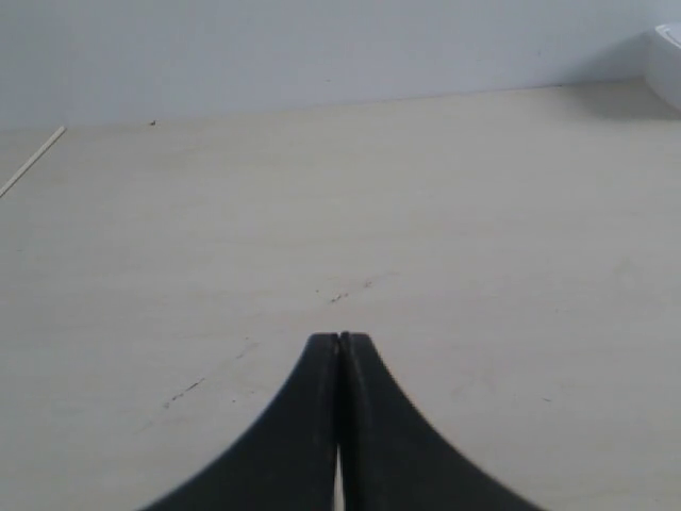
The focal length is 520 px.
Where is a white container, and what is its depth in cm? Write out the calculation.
Position in the image: (671, 63)
Opposite edges: (662, 25), (662, 99)
Size in the image = 99 − 25 = 74 px
Actual size ≈ 8.5 cm
Distance = focal length × actual size ÷ size in the image = 520 × 8.5 ÷ 74 = 59.7 cm
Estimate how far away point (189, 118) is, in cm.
69.0
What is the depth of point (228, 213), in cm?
49.3
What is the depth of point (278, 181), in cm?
53.2
